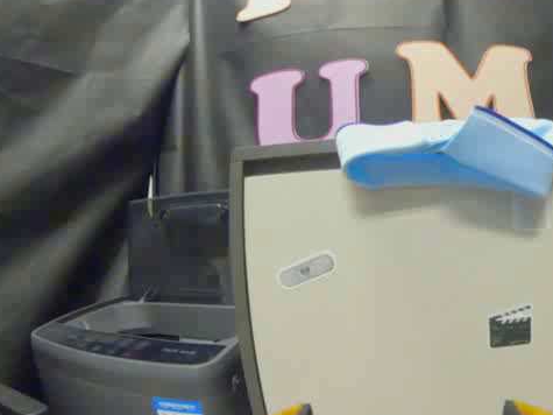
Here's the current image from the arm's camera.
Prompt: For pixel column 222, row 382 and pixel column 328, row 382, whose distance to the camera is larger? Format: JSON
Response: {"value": "pixel column 222, row 382"}

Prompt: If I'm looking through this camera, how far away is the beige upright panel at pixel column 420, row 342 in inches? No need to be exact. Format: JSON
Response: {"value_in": 11}

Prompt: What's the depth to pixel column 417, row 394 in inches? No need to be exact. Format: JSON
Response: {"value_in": 11}

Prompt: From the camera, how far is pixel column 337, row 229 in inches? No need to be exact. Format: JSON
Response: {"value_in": 12}

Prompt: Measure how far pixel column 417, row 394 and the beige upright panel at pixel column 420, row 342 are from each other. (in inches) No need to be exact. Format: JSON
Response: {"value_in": 2}

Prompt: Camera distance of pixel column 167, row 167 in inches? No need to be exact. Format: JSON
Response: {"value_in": 38}

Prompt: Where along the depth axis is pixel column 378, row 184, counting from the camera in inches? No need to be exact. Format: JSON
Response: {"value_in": 12}

